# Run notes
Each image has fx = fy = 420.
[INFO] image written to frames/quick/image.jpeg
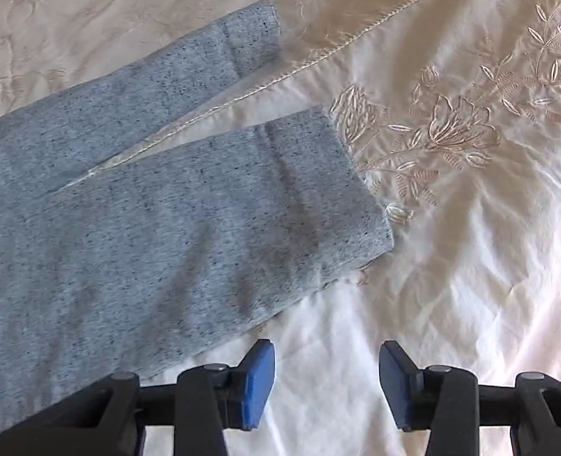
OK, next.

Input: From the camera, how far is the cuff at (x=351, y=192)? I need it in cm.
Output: 25.6
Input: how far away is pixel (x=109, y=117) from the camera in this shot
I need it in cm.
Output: 30.6
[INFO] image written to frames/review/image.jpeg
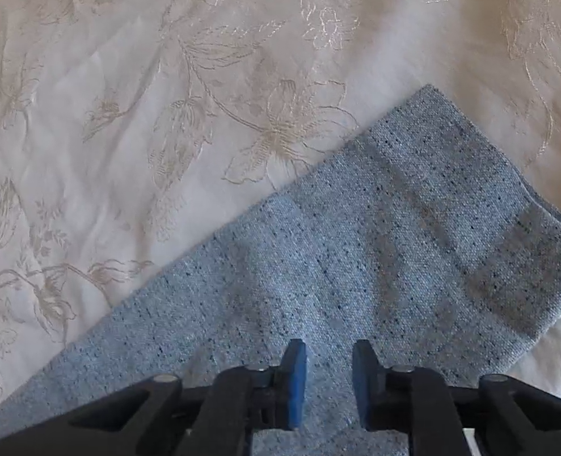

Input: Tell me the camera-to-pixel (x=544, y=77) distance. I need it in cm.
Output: 17.5
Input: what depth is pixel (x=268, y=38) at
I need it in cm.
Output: 23.6
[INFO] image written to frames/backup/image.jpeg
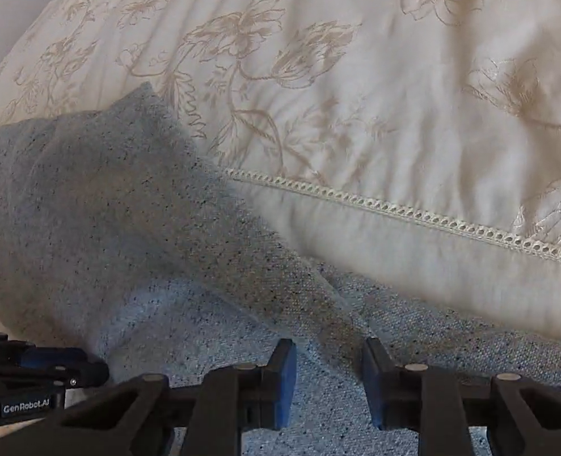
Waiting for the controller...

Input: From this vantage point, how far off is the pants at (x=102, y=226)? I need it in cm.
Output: 25.7
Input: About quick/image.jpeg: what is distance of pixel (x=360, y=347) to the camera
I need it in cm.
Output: 23.3
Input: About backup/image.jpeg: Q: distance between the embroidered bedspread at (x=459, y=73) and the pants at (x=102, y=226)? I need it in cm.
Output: 23.0
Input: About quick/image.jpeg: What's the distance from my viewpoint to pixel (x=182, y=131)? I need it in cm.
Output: 29.9
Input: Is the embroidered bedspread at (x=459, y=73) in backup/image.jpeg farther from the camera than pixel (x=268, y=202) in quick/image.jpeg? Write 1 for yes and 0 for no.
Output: 0
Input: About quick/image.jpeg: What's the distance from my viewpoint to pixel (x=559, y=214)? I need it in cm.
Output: 24.0
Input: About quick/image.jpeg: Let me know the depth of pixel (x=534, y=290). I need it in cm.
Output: 22.9
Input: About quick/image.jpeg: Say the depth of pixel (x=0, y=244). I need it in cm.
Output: 26.3
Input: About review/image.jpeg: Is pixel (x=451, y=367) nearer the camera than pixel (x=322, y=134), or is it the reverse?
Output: pixel (x=451, y=367)
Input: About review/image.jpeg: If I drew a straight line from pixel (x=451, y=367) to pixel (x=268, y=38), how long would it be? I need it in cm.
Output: 20.5
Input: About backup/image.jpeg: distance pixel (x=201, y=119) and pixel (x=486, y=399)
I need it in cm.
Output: 24.2
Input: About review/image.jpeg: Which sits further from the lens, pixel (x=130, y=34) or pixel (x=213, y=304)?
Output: pixel (x=130, y=34)
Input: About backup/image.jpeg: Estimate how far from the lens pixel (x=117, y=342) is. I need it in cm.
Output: 22.2
